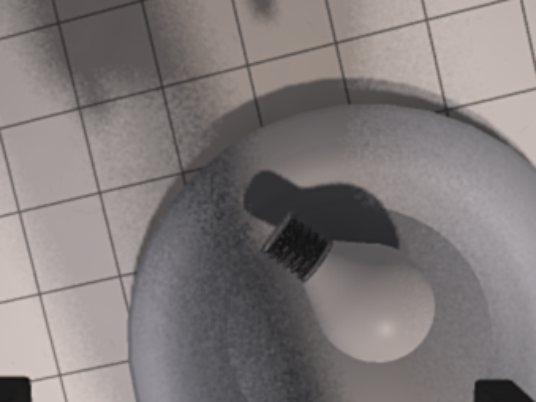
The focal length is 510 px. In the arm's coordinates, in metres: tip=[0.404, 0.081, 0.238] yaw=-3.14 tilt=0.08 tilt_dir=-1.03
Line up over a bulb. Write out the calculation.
Bulb: pixel (358, 290)
Spot straight below the gripper: (260, 270)
Gap right in the picture: about 0.045 m
Gap up in the picture: about 0.002 m
Picture right, in the arm's axes = (cos(yaw), sin(yaw)) = (cos(-3.14), sin(-3.14)) = (-1.000, -0.002)
Picture up, in the arm's axes = (-sin(yaw), cos(yaw)) = (0.002, -1.000)
Move = gap right * picture right + gap up * picture up = 0.045 * (-1.000, -0.002) + 0.002 * (0.002, -1.000) = (-0.045, -0.002) m
Goal = tip + move = (0.404, 0.081) + (-0.045, -0.002) = (0.359, 0.079) m
Distance to move = sqrt((-0.045)^2 + (-0.002)^2) = 0.045 m
Lined up already (within 0.02 m)? 0.045 >= 0.02, so no
